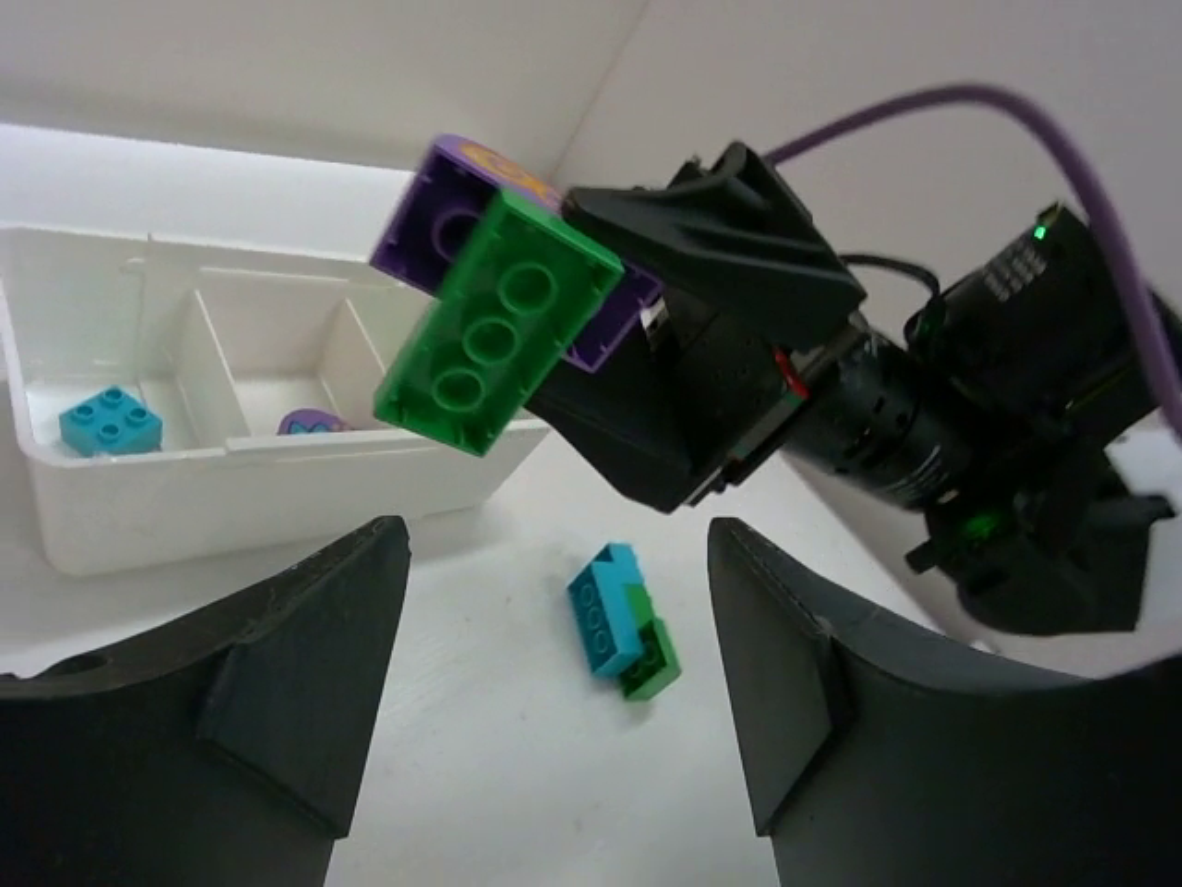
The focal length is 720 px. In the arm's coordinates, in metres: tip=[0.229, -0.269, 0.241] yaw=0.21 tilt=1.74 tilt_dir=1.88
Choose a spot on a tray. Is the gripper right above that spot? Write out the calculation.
Tray: at (277, 499)
Spot straight below the gripper: below the picture
Error right in the picture ≈ -0.063 m
Error up in the picture ≈ 0.146 m
Picture right, in the arm's axes = (cos(yaw), sin(yaw)) = (cos(0.21), sin(0.21)) = (0.978, 0.208)
Picture up, in the arm's axes = (-sin(yaw), cos(yaw)) = (-0.208, 0.978)
Move = error right × picture right + error up × picture up = -0.063 × (0.978, 0.208) + 0.146 × (-0.208, 0.978) = (-0.092, 0.130) m
Goal = tip + move = (0.229, -0.269) + (-0.092, 0.130) = (0.137, -0.139) m
Distance to move = √((-0.092)² + 0.130²) = 0.159 m
Lined up (within 0.02 m)? 0.159 ≥ 0.02, so no
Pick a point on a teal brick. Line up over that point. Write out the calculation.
Teal brick: at (108, 422)
Spot straight below the gripper: below the picture
Error right in the picture ≈ -0.150 m
Error up in the picture ≈ 0.173 m
Picture right, in the arm's axes = (cos(yaw), sin(yaw)) = (cos(0.21), sin(0.21)) = (0.978, 0.208)
Picture up, in the arm's axes = (-sin(yaw), cos(yaw)) = (-0.208, 0.978)
Move = error right × picture right + error up × picture up = -0.150 × (0.978, 0.208) + 0.173 × (-0.208, 0.978) = (-0.183, 0.138) m
Goal = tip + move = (0.229, -0.269) + (-0.183, 0.138) = (0.046, -0.131) m
Distance to move = √((-0.183)² + 0.138²) = 0.229 m
Lined up already (within 0.02 m)? 0.229 ≥ 0.02, so no
